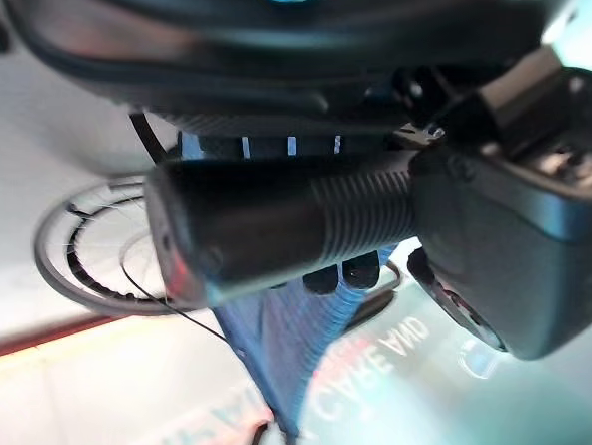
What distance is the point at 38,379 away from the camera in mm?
869

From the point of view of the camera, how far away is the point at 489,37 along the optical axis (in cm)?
4.8

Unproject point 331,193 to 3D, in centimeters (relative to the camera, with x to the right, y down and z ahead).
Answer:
(1.0, -0.8, 8.1)

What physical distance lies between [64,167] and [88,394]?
0.646 meters

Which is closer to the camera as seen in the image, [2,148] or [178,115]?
[178,115]

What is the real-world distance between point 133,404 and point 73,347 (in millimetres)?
289

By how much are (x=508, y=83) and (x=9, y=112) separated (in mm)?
857

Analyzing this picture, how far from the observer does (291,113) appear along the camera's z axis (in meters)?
0.068

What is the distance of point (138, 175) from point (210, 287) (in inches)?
35.47

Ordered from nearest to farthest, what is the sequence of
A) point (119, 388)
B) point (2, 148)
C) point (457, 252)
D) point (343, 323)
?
point (457, 252)
point (343, 323)
point (2, 148)
point (119, 388)

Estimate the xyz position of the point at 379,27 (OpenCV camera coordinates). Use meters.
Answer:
(0.013, -0.029, 0.047)

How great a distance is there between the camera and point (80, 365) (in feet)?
3.049

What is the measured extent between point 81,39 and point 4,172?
2.842 feet

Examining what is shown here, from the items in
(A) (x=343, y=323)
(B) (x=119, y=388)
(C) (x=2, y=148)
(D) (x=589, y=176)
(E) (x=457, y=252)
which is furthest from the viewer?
(B) (x=119, y=388)

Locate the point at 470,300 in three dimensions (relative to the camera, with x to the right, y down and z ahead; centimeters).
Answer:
(4.0, 1.8, 6.7)

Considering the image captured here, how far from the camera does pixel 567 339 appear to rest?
55 mm

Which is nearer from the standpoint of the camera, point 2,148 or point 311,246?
point 311,246

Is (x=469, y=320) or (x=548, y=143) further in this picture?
(x=469, y=320)

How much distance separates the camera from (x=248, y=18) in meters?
0.047

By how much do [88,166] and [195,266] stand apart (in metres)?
0.865

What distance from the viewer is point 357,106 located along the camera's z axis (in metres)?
0.067

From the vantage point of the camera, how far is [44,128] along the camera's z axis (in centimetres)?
67.2

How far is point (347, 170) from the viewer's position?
0.085 meters
